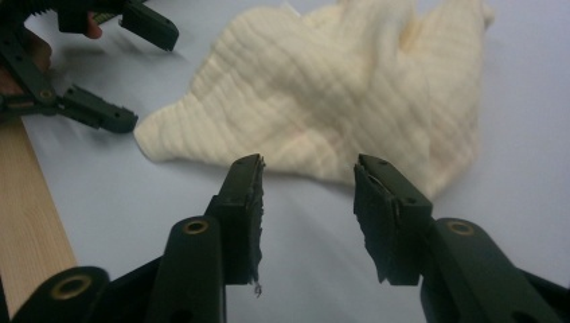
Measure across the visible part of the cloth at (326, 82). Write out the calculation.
Real size ≈ 14.6 cm
Opposite edges: (201, 67), (478, 102)
Apparent size = √((478 - 201)² + (102 - 67)²) = 279 px
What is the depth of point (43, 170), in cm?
19.5
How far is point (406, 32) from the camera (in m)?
0.153
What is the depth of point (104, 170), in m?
0.188
